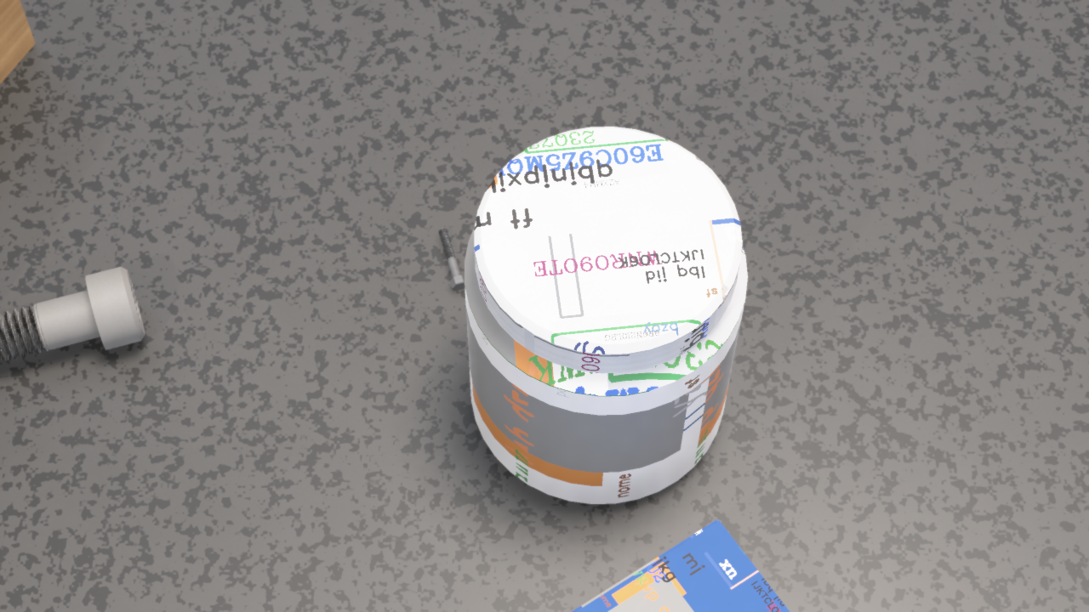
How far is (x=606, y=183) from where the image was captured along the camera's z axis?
542 mm

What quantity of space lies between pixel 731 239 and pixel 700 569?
99mm

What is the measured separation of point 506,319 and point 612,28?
200 mm

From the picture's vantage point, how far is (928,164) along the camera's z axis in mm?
665

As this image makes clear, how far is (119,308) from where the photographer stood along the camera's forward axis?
60.9 centimetres

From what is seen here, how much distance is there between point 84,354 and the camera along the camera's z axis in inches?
24.64

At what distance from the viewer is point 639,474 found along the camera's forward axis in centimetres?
57.9

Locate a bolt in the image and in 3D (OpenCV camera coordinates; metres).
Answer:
[452,261], at (-0.031, -0.015, 0.640)

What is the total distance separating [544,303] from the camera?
52.2 centimetres

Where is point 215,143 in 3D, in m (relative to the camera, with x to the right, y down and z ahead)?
(-0.114, -0.057, 0.668)

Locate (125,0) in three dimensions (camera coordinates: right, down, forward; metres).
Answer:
(-0.152, -0.111, 0.699)

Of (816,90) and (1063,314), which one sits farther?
(816,90)

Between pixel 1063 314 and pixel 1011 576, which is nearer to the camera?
pixel 1011 576

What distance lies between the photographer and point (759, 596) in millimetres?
555

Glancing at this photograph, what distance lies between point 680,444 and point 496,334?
2.90 inches

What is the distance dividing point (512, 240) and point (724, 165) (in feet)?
0.504

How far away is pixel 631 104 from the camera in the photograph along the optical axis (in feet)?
2.223

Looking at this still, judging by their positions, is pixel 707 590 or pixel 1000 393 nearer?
pixel 707 590
